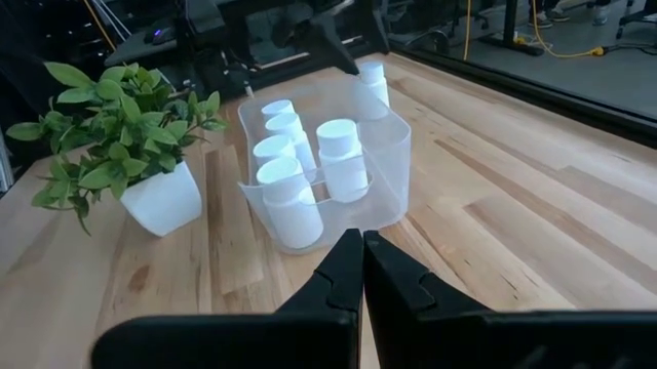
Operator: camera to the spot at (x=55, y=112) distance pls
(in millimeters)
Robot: 263 millimeters
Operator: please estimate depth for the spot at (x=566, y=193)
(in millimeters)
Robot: 281 millimeters
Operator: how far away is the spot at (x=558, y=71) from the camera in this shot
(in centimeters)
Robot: 270.0 centimeters
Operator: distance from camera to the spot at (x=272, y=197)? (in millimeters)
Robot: 248 millimeters
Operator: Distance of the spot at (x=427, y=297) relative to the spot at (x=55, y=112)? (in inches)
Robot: 12.8 inches
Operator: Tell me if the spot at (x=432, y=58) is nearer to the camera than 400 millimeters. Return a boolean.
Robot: False
